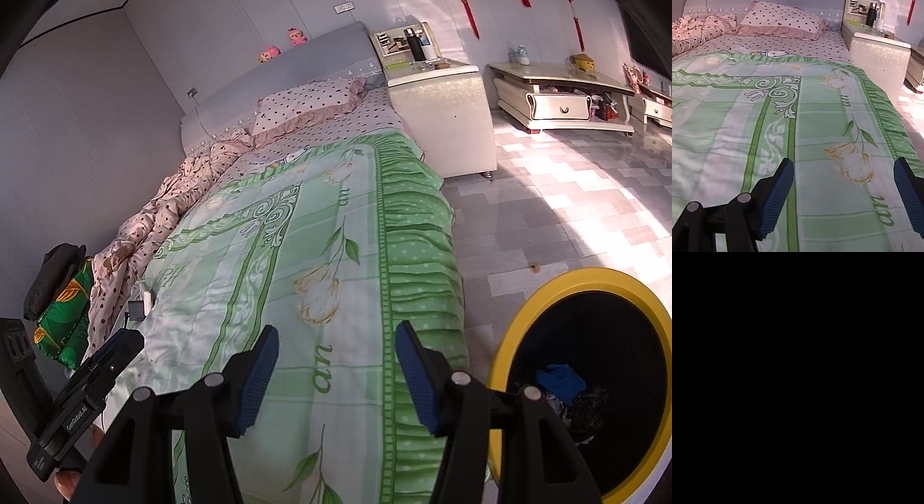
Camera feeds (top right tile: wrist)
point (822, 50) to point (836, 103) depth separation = 642 millimeters
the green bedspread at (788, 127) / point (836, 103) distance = 166 millimeters
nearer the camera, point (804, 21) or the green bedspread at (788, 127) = The green bedspread at (788, 127)
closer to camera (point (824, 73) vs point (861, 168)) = Point (861, 168)
